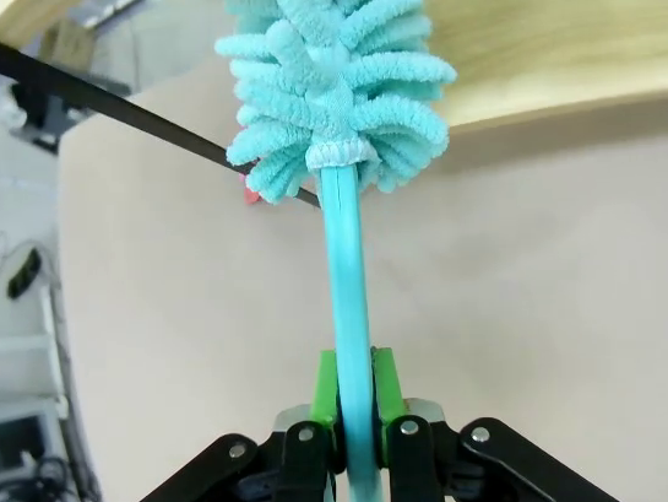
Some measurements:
Operator: i need the depth for the spot at (465, 34)
[cm] Tell me briefly.
Robot: The depth of the spot at (465, 34) is 21.6cm.
Operator: For this image, determine the depth of the fluffy teal chenille duster at (330, 68). [cm] Use a full sentence.
Robot: The fluffy teal chenille duster at (330, 68) sits 10.2cm from the camera.
Operator: I'd like to know which is nearer the camera: the spot at (213, 495) or the spot at (429, 320). Use a full sentence.
Robot: From the camera's viewpoint, the closer of the spot at (213, 495) and the spot at (429, 320) is the spot at (213, 495).
Operator: Length of the straight line joining the fluffy teal chenille duster at (330, 68) and the spot at (63, 344)? [cm] Reply in plain English.
Robot: Straight-line distance, the fluffy teal chenille duster at (330, 68) to the spot at (63, 344): 211.9cm.
Operator: Need depth of the spot at (114, 9) from the camera. [cm] Use a full sentence.
Robot: Judging by eye, the spot at (114, 9) is 179.9cm from the camera.
Operator: Say the depth of the spot at (63, 344). [cm] Use a full sentence.
Robot: The distance between the lens and the spot at (63, 344) is 175.3cm.
